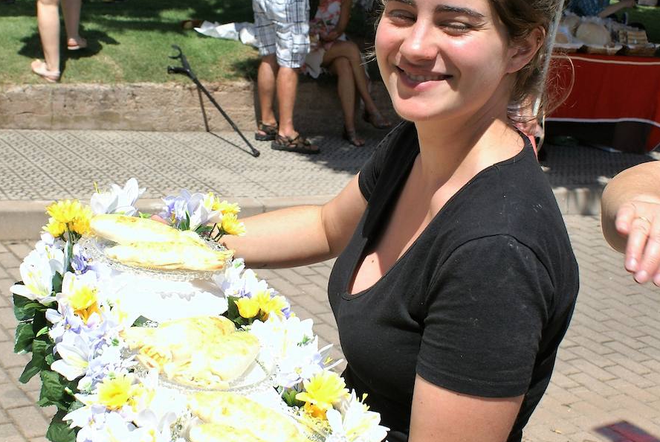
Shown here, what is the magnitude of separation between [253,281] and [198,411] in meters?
0.53

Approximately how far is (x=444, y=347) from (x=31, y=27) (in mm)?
8982

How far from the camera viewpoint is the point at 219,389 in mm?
1791

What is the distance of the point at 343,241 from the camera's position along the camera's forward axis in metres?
2.45

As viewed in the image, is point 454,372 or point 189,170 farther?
point 189,170

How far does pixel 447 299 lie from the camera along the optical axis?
167cm

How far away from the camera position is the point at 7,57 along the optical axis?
28.5 ft

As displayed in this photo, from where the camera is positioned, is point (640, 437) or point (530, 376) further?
point (640, 437)

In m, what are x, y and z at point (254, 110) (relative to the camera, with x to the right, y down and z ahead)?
(-0.73, -1.07, 9.37)

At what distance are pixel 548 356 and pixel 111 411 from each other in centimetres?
82

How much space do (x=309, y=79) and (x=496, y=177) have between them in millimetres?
7887

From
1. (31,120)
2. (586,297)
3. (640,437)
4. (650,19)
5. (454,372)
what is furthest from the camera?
(650,19)

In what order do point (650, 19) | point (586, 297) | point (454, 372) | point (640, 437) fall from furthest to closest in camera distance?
1. point (650, 19)
2. point (586, 297)
3. point (640, 437)
4. point (454, 372)

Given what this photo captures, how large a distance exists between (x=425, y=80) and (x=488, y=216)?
295mm

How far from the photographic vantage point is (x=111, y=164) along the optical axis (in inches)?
300

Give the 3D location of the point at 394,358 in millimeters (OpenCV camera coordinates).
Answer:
(120, 256, 1822)

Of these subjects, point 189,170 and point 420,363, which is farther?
point 189,170

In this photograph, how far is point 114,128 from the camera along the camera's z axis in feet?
28.5

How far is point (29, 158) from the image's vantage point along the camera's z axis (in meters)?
7.46

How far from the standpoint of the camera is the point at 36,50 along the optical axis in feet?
29.7

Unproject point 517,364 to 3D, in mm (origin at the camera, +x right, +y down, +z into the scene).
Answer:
(310, 238, 1626)

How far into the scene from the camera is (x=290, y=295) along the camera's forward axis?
6120 millimetres

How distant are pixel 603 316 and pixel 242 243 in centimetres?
452
